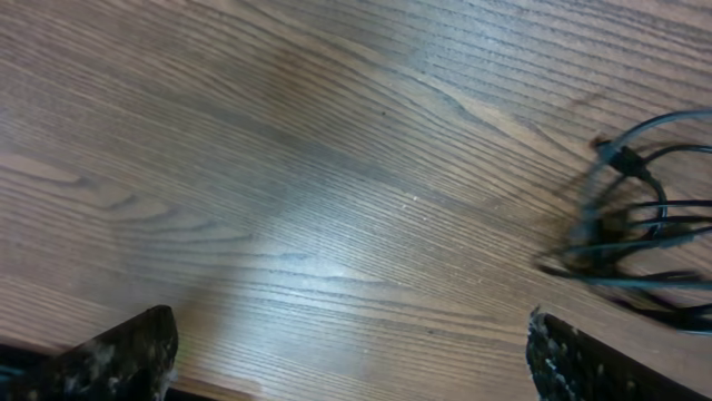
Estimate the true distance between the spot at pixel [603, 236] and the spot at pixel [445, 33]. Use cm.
My estimate is 20.6 cm.

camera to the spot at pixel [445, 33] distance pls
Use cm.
Close to 23.3 cm.

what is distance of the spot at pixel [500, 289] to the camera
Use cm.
About 31.3 cm.

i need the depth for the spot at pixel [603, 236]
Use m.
The camera is 0.291 m from the spot at pixel [603, 236].

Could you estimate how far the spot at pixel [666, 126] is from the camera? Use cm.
Looks like 25.5 cm.

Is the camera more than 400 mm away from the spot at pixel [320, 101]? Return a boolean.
False

